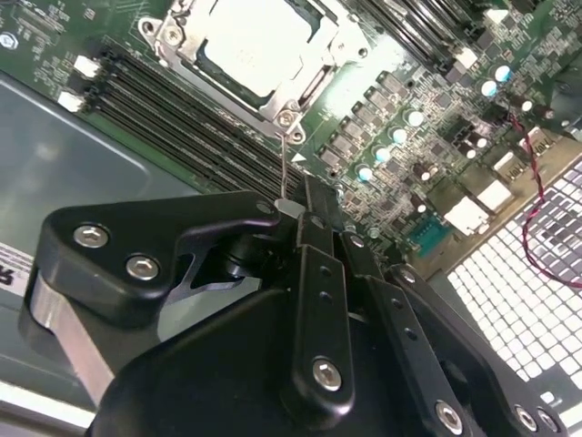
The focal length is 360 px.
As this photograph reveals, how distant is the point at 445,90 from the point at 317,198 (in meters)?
0.116

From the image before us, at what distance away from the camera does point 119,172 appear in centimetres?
21.0

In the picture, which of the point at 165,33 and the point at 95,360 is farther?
the point at 165,33

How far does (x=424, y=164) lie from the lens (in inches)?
8.81

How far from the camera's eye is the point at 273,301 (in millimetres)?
84

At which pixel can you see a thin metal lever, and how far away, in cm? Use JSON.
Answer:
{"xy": [284, 164], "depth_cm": 21.5}

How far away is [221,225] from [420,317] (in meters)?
0.063

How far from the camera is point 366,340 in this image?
0.279ft

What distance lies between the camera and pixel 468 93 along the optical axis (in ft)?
0.669

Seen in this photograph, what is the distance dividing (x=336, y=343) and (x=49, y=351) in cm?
6.2

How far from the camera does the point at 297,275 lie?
0.089 m

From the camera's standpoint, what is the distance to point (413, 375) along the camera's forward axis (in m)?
0.070

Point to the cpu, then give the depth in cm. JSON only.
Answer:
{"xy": [259, 41], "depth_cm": 17.9}

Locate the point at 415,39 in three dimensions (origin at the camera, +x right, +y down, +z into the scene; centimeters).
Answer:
(6.6, -9.3, 18.7)

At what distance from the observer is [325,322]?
75mm

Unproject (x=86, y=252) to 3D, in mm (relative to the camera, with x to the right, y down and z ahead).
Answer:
(-38, 7, 67)

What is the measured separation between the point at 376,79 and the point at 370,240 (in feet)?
0.351

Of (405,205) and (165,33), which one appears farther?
(405,205)

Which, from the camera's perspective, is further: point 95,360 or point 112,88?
point 112,88
